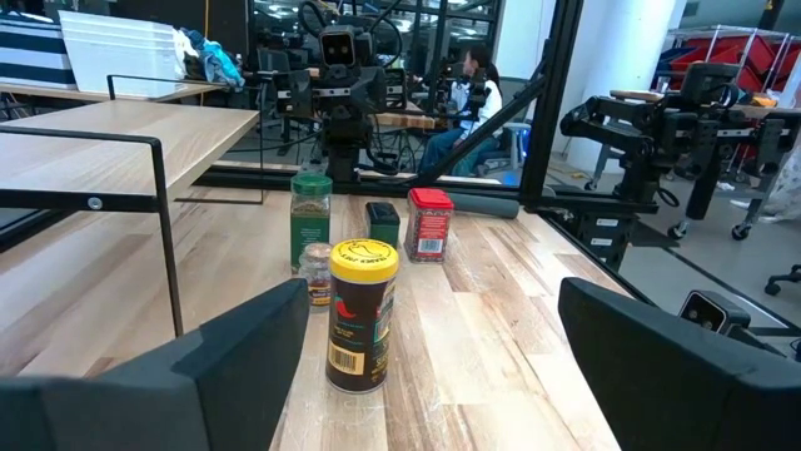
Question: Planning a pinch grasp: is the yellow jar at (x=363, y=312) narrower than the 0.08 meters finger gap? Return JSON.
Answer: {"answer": true}

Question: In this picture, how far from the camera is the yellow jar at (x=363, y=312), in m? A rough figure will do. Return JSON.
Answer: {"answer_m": 0.28}

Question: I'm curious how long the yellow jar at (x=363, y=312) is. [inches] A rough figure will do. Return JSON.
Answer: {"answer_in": 5}

